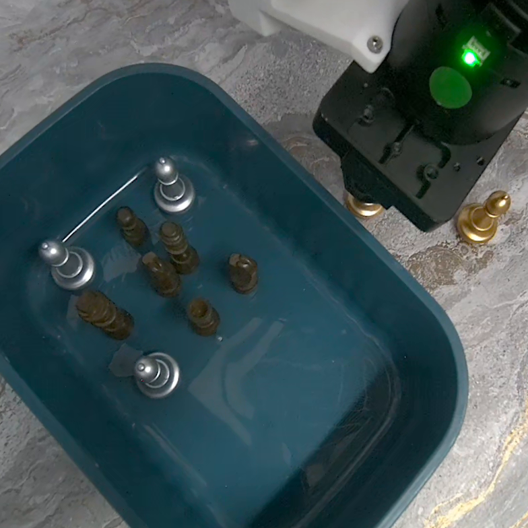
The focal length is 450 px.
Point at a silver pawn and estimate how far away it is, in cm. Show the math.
Position in the image: (69, 262)
Edge pixels: (40, 258), (94, 276)
Span in pixels = √((94 - 40)² + (276 - 258)²) = 57 px
Actual span ≈ 3.1 cm
Depth = focal length · actual span / span in pixels = 450 · 3.1 / 57 = 24.5 cm
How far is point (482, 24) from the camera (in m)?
0.140
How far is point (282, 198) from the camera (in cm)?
25.1
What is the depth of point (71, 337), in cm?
26.2
